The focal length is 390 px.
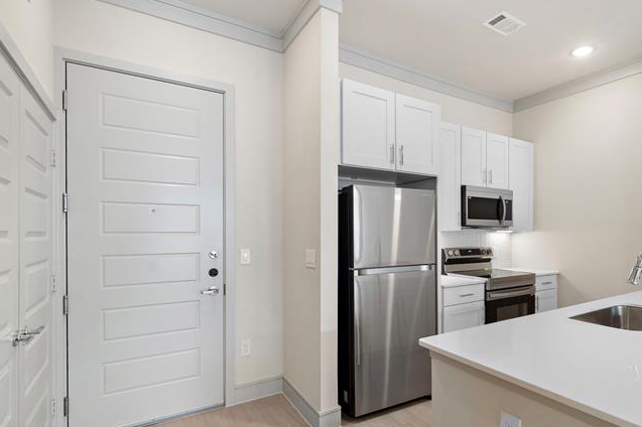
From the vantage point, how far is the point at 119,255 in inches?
110

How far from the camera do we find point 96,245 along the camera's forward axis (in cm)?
276

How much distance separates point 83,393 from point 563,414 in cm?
276

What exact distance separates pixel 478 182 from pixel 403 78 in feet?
4.17

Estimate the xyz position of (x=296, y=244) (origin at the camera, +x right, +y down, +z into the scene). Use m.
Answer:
(-0.14, 0.24, 2.99)

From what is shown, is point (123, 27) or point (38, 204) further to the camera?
point (123, 27)

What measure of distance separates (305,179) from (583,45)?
264 cm

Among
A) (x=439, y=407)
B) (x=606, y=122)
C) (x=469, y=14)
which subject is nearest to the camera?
(x=439, y=407)

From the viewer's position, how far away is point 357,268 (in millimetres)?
2711

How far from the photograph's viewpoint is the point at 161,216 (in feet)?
9.54

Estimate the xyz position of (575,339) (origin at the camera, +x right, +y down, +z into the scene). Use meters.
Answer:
(0.95, 0.47, 1.28)

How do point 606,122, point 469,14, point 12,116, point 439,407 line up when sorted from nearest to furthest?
point 439,407 → point 12,116 → point 469,14 → point 606,122

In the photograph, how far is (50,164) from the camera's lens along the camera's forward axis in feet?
8.59

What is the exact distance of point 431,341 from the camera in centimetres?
141

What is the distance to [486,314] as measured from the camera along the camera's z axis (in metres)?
3.30

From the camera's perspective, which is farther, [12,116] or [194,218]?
[194,218]

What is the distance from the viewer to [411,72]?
3.85m

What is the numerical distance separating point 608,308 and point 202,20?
322 centimetres

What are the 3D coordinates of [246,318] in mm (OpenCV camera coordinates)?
(-519, 808, 3106)

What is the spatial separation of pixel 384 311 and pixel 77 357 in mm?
1917

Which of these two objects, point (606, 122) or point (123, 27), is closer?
point (123, 27)

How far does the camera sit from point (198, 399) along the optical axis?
9.64ft

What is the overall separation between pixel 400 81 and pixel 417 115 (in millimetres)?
809
